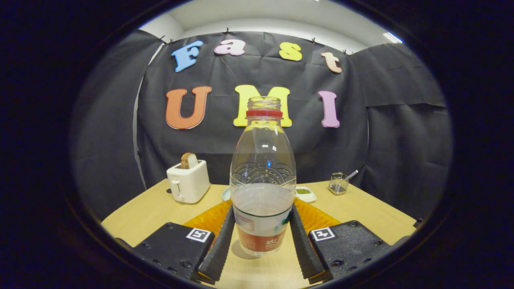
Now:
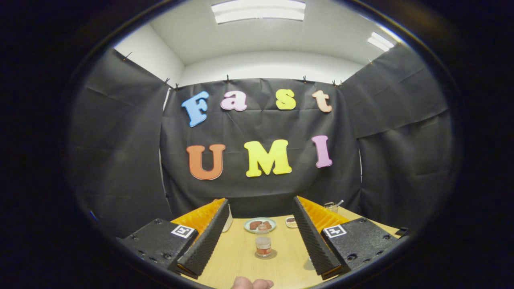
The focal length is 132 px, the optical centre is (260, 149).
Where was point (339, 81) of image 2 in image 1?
[351, 52]
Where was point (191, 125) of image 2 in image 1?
[177, 70]
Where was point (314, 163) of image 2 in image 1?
[320, 120]
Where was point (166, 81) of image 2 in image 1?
[161, 37]
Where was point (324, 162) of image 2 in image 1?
[331, 122]
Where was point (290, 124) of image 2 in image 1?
[293, 74]
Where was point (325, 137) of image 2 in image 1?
[334, 94]
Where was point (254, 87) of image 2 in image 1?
[256, 37]
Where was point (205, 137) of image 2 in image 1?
[190, 80]
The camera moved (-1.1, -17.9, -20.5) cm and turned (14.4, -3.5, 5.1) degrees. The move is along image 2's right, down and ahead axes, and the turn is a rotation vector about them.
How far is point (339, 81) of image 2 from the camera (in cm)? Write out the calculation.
Same point in image 1: (351, 52)
Lens distortion: too large to triangulate
Estimated depth ≈ 129.3 cm
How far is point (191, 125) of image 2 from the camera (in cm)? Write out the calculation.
Same point in image 1: (177, 70)
Lens distortion: too large to triangulate
Estimated depth ≈ 101.1 cm
